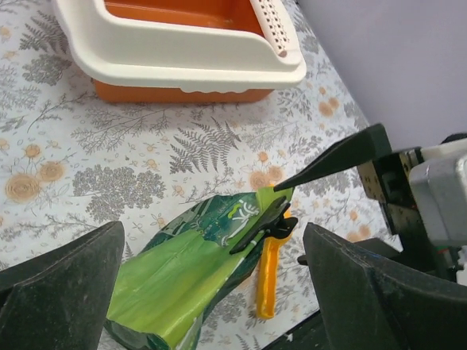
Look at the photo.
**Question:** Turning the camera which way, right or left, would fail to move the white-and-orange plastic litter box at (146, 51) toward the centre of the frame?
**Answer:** right

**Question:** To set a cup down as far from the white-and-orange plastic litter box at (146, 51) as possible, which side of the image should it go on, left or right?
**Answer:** right

